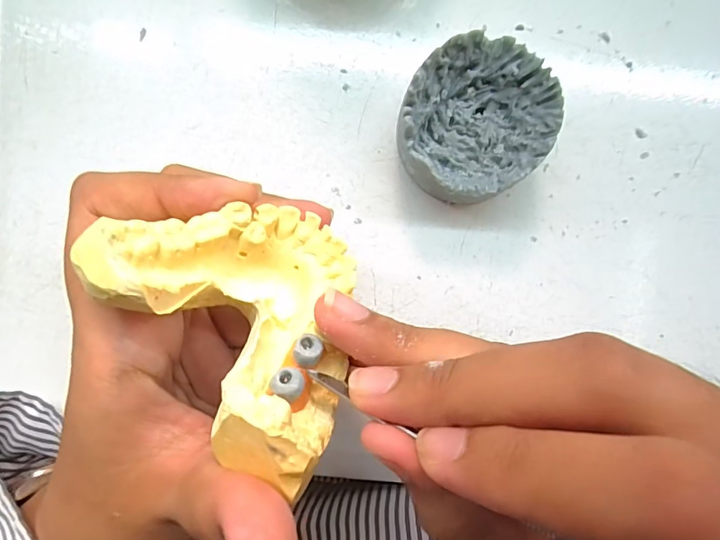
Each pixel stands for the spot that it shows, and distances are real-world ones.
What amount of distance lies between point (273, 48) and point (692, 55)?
0.514 ft

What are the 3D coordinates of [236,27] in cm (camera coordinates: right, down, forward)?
(-4.7, -9.2, 17.5)

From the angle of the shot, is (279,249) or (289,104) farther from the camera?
(289,104)

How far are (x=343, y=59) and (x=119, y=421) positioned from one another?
0.463ft

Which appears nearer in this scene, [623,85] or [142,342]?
[142,342]

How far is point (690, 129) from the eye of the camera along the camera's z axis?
174 mm

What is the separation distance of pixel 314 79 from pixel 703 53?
14.6 centimetres

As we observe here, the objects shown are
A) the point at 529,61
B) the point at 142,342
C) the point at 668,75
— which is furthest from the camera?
the point at 668,75

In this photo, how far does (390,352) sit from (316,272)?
3.5 cm

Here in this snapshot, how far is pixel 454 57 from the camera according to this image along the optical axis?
153 mm

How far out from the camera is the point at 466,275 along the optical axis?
179 mm

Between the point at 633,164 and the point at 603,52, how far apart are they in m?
0.044

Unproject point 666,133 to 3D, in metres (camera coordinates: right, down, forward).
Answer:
(0.116, -0.052, 0.175)

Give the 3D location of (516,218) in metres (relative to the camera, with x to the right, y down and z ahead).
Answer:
(0.060, -0.020, 0.178)

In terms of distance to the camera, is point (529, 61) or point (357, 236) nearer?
point (529, 61)

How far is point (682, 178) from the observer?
0.175 metres

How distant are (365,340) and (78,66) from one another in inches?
6.26

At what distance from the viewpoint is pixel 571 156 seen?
17.6 centimetres

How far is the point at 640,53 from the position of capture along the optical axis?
0.565 ft

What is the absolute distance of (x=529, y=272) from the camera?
0.179m

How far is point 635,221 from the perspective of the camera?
6.96 inches

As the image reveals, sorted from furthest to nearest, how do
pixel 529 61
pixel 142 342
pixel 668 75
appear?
pixel 668 75 > pixel 529 61 > pixel 142 342

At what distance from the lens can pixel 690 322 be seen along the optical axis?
17.9 cm
